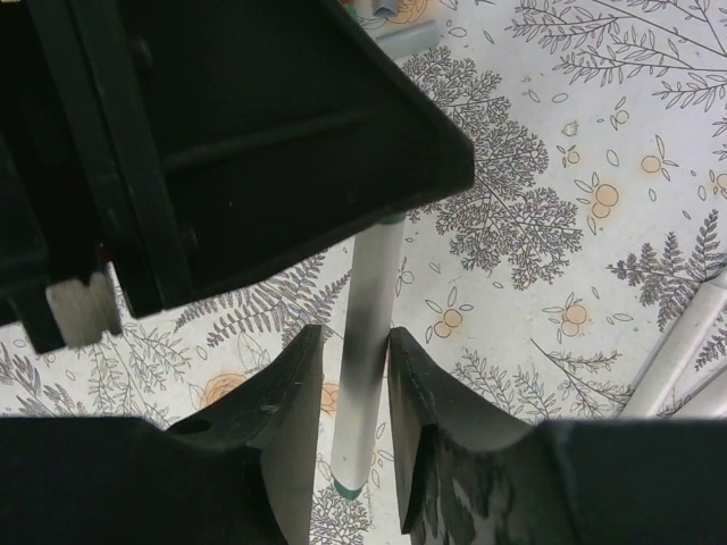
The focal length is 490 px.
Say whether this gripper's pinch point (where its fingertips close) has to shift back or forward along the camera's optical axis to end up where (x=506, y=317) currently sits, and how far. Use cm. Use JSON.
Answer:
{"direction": "forward", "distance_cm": 10.2}

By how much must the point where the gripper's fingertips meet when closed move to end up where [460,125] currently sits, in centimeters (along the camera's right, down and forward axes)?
(5.1, -9.4, 9.8)

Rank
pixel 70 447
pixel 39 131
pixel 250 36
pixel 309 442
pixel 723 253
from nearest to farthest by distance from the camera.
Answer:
pixel 70 447 < pixel 39 131 < pixel 250 36 < pixel 309 442 < pixel 723 253

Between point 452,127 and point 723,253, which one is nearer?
point 452,127

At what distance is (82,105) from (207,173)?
0.080 feet

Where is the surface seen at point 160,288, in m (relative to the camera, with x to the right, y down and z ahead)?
(-0.031, 0.003, 0.075)

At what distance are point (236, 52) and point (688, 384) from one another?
0.256m

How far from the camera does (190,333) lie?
11.03 inches

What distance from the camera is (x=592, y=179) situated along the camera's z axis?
0.239 m

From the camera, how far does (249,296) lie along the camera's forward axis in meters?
0.273

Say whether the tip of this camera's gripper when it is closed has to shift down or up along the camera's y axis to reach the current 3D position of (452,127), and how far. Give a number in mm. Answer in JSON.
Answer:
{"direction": "up", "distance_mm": 54}

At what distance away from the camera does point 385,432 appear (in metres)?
0.266

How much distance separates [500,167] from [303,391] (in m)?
0.184

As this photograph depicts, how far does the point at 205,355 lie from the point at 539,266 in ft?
0.619

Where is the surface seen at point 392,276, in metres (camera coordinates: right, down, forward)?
(0.008, 0.001, 0.138)

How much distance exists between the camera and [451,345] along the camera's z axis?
0.256 m

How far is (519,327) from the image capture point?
0.820 ft

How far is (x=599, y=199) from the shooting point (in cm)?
23.9

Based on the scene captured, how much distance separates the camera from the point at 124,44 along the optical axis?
0.063 metres

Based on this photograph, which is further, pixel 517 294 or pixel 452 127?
pixel 517 294

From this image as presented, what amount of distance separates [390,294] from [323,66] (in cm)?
6.6

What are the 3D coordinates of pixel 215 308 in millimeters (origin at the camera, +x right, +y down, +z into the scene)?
(-84, 20, 277)

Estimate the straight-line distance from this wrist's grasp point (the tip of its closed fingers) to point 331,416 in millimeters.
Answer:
136

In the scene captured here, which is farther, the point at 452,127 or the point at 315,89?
the point at 452,127

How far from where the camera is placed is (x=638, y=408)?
0.240 meters

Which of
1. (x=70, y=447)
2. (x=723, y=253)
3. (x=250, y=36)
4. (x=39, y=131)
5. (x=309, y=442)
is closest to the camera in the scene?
(x=70, y=447)

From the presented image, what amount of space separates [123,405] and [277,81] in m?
0.265
